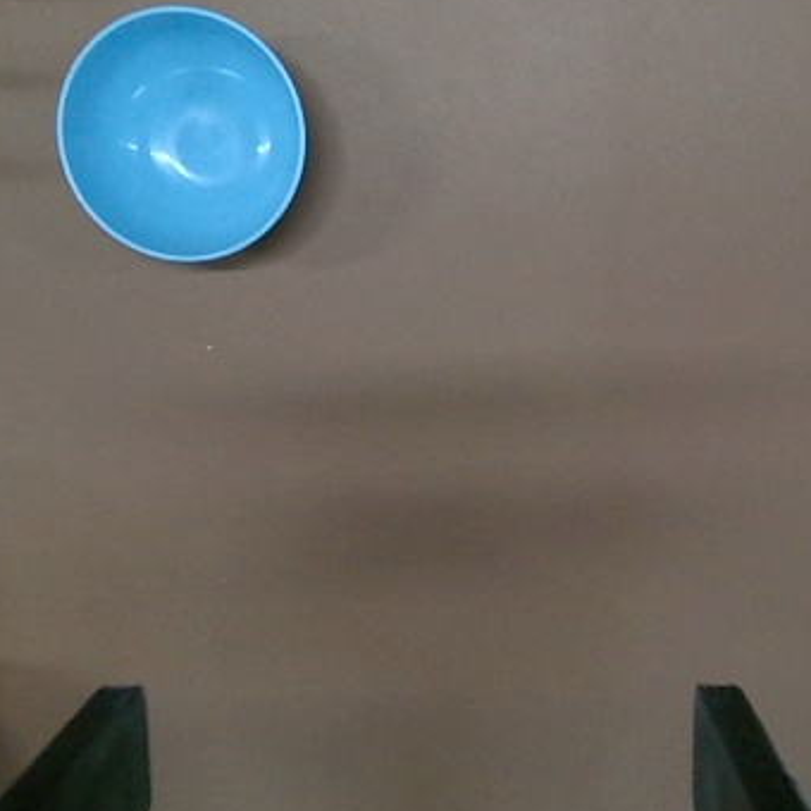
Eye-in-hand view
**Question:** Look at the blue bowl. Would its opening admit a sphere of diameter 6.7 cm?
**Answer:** Yep.

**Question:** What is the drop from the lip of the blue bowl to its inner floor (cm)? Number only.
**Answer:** 3.4

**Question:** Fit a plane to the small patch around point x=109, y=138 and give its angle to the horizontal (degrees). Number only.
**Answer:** 35

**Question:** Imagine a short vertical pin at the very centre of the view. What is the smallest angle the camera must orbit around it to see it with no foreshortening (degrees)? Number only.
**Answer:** 75

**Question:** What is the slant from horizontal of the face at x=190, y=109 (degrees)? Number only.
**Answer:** 7

